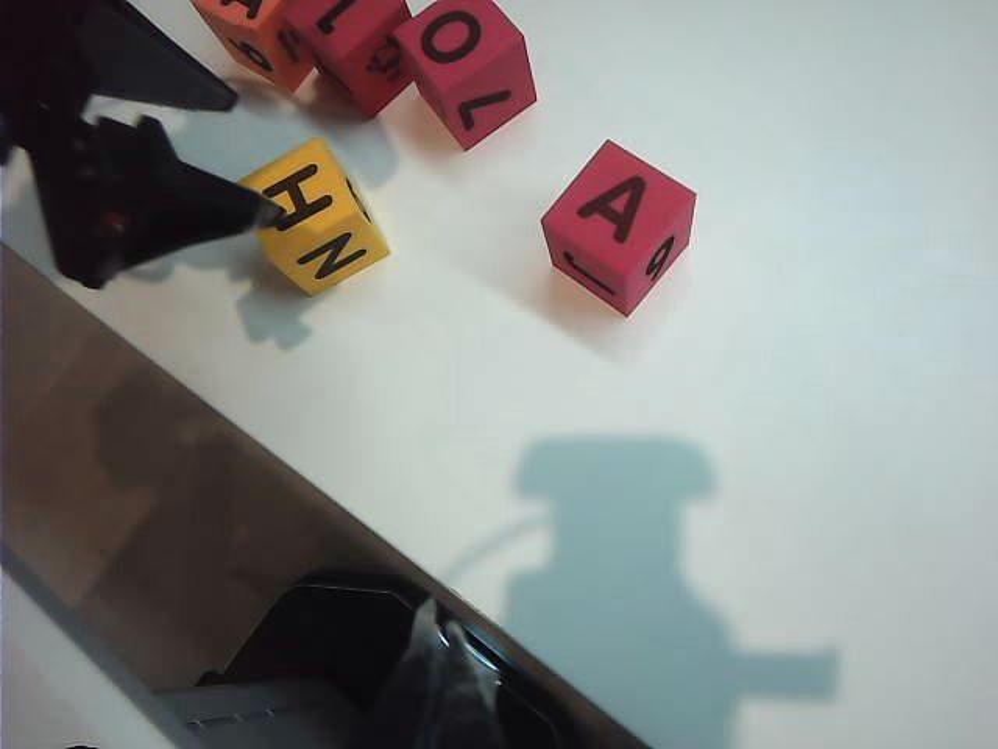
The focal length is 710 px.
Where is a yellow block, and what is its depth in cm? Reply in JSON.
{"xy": [323, 241], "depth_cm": 35.2}
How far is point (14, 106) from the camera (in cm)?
22.5
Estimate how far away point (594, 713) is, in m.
0.322
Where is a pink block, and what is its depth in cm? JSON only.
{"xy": [618, 227], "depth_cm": 31.8}
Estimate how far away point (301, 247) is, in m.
0.347
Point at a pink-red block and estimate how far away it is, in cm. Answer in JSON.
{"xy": [348, 31], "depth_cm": 37.3}
